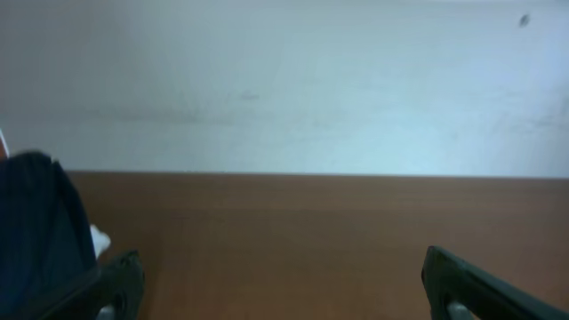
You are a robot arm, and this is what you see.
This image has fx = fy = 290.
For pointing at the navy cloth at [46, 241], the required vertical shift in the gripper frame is down.
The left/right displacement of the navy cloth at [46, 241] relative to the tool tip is 21.9 cm left.
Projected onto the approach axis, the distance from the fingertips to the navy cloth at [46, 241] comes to 13.2 cm.
